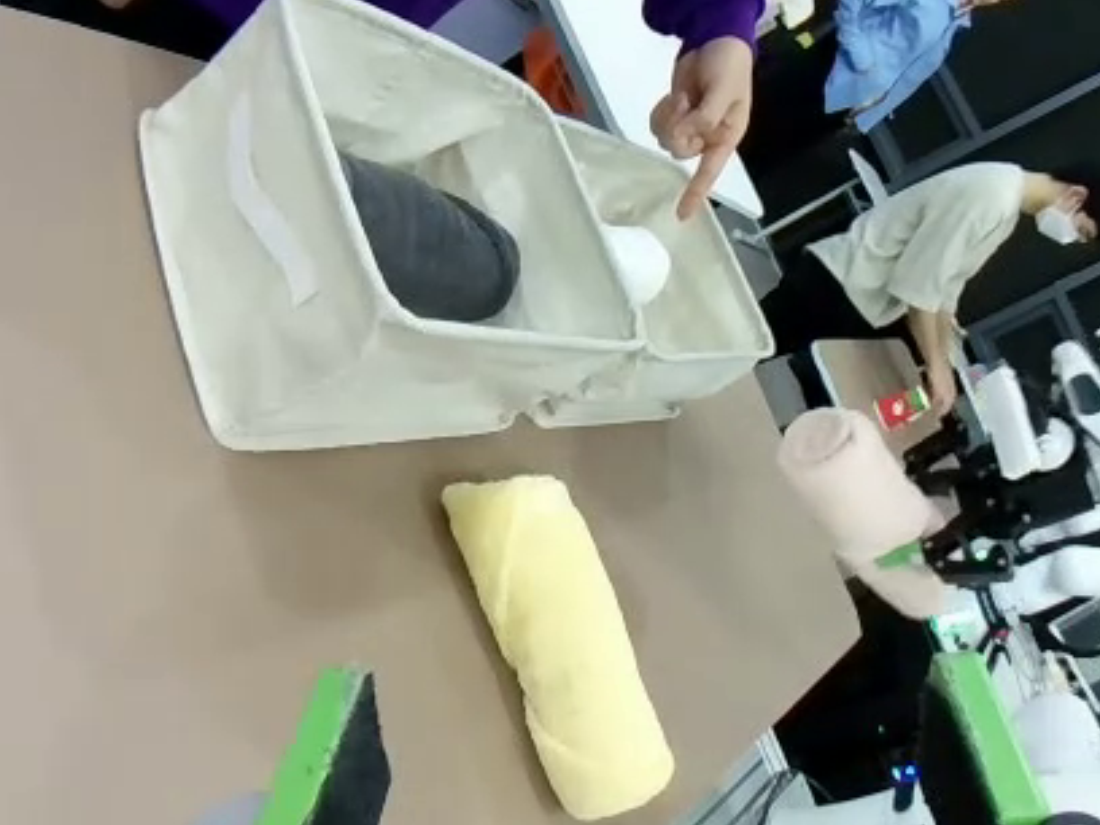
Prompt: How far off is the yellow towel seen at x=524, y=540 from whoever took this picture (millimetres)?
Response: Approximately 581 mm.

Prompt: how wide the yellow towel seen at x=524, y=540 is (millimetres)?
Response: Approximately 74 mm.

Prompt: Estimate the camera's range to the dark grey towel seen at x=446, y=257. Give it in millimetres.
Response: Approximately 605 mm.

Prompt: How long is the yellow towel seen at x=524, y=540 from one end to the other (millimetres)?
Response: Approximately 213 mm.

